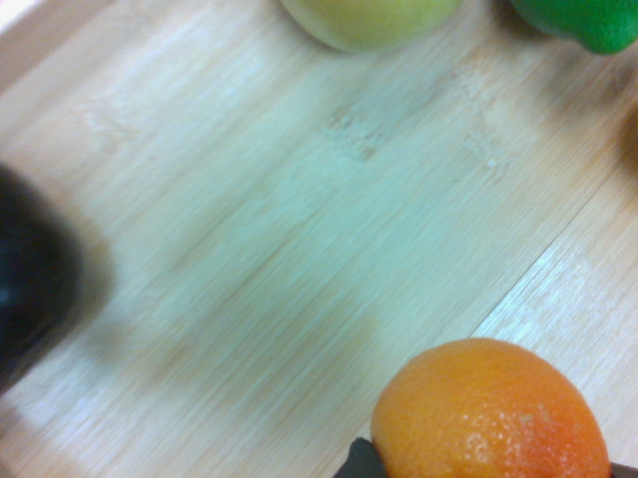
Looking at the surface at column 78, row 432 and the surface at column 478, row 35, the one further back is the surface at column 478, row 35.
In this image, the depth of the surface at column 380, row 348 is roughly 0.21 meters.
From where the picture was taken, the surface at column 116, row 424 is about 0.19 meters away.
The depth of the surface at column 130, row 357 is 0.20 meters.
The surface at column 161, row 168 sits 0.20 meters from the camera.
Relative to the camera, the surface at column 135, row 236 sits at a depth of 0.20 meters.
